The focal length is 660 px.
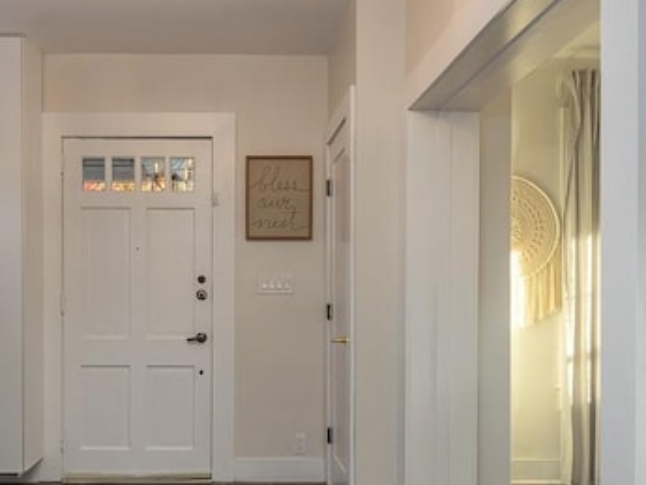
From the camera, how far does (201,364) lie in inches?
156

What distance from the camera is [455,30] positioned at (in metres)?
2.51

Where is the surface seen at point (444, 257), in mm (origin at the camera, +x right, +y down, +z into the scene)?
(528, 73, 3033)

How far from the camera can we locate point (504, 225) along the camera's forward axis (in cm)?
329

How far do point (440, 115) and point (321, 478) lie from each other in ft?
7.29

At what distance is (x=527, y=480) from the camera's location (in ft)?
13.4

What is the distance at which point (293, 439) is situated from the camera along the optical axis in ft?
13.0

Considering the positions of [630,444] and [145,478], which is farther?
[145,478]

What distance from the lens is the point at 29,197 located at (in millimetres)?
3677

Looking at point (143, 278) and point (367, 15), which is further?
point (143, 278)

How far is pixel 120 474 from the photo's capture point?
3.82 meters

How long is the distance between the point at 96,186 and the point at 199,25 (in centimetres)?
115

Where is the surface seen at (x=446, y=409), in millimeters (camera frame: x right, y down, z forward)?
(541, 745, 2979)

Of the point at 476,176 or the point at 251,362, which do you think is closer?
the point at 476,176

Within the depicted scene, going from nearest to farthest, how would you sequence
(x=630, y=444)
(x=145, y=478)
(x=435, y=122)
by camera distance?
(x=630, y=444), (x=435, y=122), (x=145, y=478)

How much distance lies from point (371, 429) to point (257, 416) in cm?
106

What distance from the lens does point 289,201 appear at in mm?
4054

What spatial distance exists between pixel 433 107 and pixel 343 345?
4.16 feet

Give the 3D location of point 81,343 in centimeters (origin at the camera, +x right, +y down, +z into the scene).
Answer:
(-149, 62, 388)

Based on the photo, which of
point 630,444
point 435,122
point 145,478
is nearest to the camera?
point 630,444

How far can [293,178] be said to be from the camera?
4.07 m

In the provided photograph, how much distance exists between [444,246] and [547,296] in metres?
1.40

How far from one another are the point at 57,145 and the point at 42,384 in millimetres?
1472
